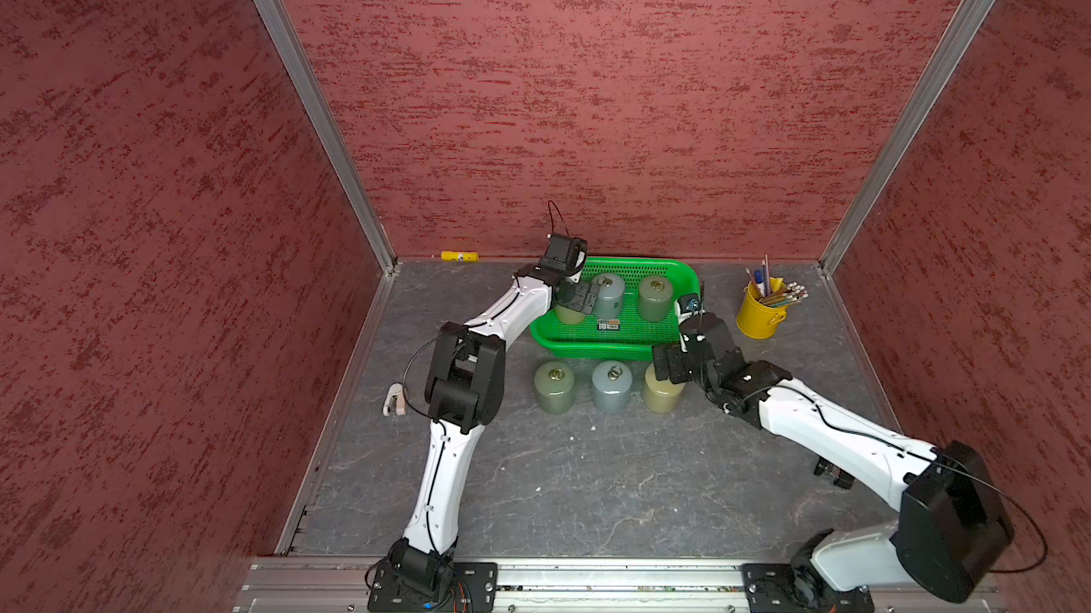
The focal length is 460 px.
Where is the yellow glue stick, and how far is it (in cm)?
(463, 256), 124.6 cm
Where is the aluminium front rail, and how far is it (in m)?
(537, 610), 0.744 m
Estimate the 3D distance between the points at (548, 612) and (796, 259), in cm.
102.7
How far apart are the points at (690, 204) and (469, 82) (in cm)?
56.4
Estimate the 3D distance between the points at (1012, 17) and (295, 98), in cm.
125.3
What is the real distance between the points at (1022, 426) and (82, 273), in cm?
127.2
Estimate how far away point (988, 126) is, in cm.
78.0
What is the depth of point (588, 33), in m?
0.824
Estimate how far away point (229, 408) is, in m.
0.720
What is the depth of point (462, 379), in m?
0.634
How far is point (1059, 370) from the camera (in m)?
0.659
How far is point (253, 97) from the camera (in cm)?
77.0
